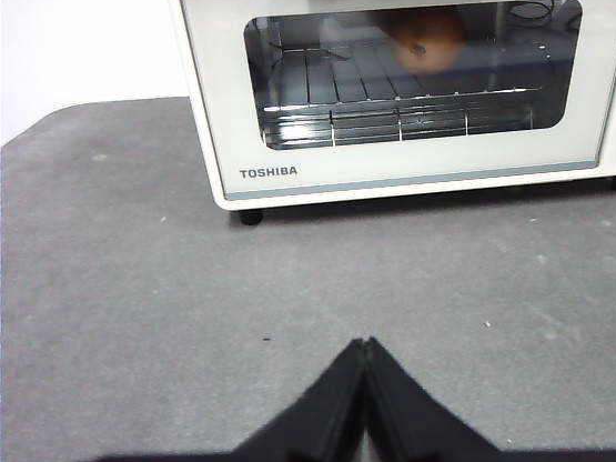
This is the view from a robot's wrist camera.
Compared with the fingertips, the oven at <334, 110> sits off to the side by 2.2 centimeters to the left.
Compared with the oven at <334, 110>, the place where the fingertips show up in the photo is lower.
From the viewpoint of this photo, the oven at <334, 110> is 35.7 centimeters away.
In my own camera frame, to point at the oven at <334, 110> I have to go up.
